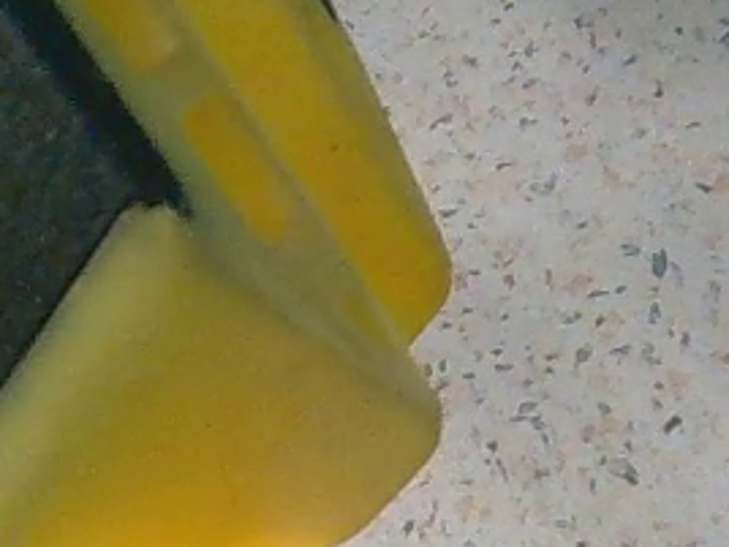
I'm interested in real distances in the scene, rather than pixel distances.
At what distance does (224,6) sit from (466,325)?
128 millimetres

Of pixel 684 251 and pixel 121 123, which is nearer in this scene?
pixel 121 123

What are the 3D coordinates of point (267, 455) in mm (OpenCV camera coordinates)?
(-6, 11, 66)

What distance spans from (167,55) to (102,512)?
0.028 meters

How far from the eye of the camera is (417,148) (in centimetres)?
23.1

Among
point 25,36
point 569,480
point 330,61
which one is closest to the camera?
point 25,36

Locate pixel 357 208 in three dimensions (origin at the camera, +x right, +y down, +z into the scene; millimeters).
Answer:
(-1, -6, 104)

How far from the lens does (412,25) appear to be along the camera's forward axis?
0.785ft

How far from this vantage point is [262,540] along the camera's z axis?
0.240 feet

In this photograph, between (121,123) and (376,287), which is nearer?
(121,123)

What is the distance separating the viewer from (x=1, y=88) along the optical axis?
47 mm

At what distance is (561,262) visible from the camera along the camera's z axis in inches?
8.39

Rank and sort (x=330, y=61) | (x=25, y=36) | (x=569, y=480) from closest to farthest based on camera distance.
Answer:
(x=25, y=36)
(x=330, y=61)
(x=569, y=480)

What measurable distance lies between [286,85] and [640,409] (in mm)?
123

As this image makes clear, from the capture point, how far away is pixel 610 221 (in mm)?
211

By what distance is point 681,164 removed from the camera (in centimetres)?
20.9

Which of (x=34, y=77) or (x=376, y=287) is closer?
(x=34, y=77)

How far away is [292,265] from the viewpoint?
65 mm

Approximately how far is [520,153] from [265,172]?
15.9cm

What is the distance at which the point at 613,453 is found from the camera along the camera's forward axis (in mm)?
201

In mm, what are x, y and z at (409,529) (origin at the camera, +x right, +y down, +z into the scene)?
(8, 50, 212)

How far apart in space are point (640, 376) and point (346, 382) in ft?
0.482
